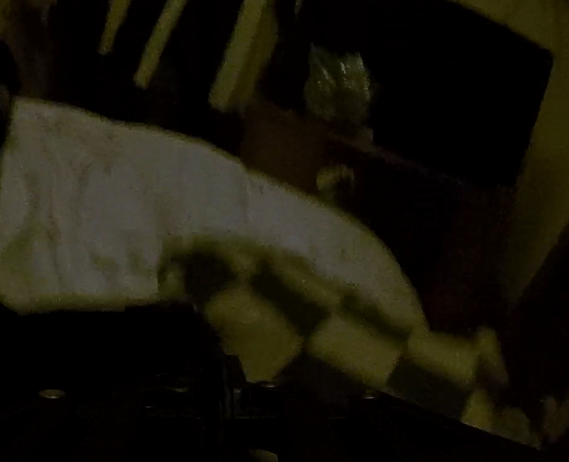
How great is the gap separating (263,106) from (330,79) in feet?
0.927

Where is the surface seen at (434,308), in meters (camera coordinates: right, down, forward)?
(0.658, 0.323, 1.870)

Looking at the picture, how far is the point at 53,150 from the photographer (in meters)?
0.680

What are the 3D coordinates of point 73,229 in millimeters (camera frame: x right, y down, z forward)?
(-256, -3, 508)

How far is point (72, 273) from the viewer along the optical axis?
0.433m

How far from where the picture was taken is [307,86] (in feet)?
5.592

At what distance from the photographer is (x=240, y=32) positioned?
1.650 meters

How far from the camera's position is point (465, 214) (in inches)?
69.13

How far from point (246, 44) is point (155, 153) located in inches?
40.31

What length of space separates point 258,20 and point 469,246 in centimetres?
124.9

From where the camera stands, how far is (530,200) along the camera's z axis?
190.4cm

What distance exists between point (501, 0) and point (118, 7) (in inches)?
68.14

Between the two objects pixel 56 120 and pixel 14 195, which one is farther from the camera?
pixel 56 120

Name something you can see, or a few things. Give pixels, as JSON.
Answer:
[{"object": "dark garment", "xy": [1, 359]}]

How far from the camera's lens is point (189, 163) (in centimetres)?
82.4

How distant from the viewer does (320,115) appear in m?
1.697

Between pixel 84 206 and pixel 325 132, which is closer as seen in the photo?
pixel 84 206
